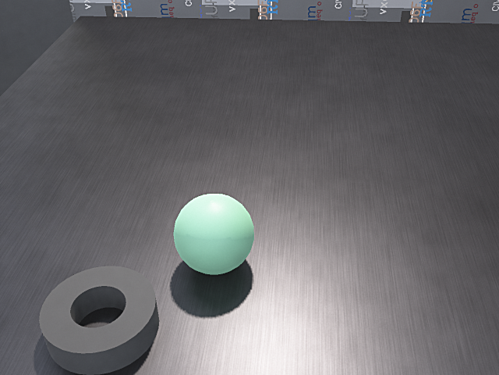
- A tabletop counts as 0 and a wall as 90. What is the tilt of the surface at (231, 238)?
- ~62°
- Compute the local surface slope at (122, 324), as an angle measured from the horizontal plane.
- ~0°
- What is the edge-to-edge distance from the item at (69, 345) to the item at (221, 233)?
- ~0.026 m
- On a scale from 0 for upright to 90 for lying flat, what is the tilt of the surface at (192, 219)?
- ~53°
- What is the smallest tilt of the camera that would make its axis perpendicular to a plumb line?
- ~36°
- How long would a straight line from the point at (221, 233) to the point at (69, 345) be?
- ~0.106 m
